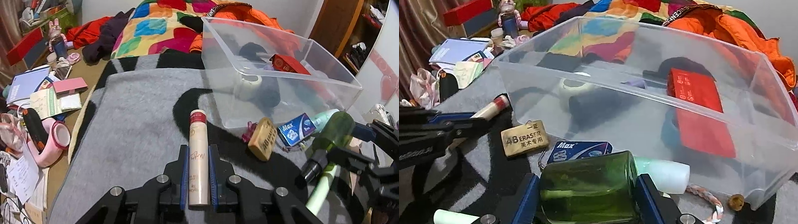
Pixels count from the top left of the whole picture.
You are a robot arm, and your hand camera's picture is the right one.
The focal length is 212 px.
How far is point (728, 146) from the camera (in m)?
0.11
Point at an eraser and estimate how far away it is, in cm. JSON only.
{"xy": [524, 139], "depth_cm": 18.0}
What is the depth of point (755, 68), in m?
0.19
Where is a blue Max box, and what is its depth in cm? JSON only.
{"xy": [579, 147], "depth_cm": 16.9}
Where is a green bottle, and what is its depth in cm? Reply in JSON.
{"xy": [589, 186], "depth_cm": 10.6}
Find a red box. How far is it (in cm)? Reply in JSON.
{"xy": [695, 94], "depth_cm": 19.3}
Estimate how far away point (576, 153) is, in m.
0.17
